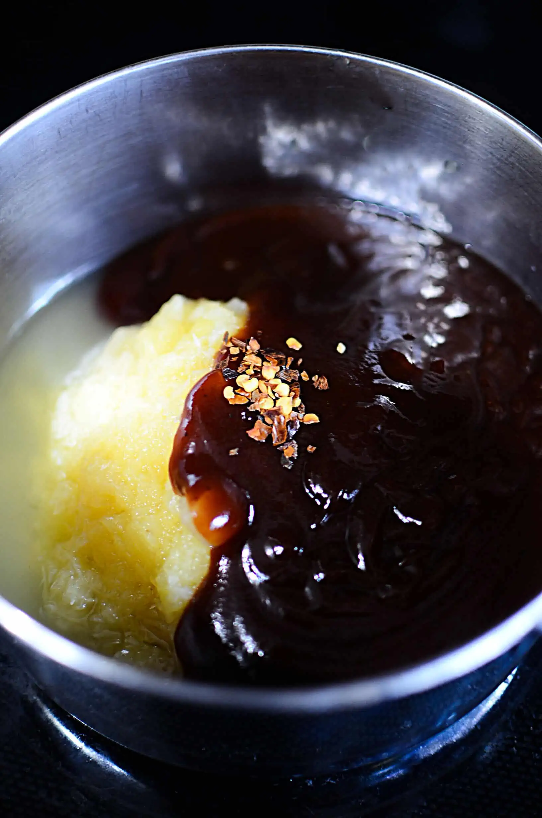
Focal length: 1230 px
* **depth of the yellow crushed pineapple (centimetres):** 28.7
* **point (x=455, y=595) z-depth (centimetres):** 27.0
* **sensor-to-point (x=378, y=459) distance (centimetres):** 28.7
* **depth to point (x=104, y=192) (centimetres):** 34.2
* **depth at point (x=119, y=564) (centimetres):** 27.9
